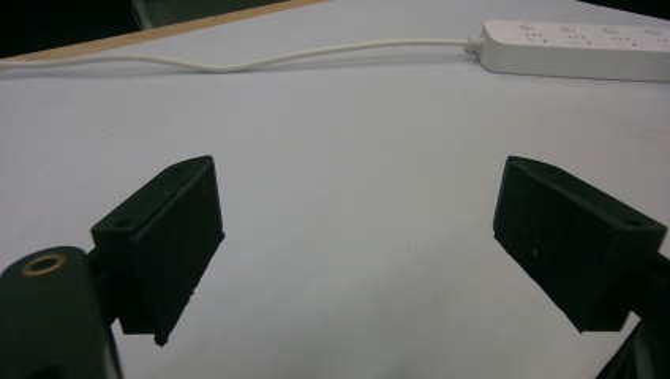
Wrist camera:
distance camera the spot at column 120, row 183
(Unit: centimetres)

24.0 cm

Which is nearest the camera out of the spot at column 117, row 292 and the spot at column 106, row 51?

the spot at column 117, row 292

Is the camera closer to the spot at column 598, row 135 than to the spot at column 127, row 89? Answer yes or no.

yes

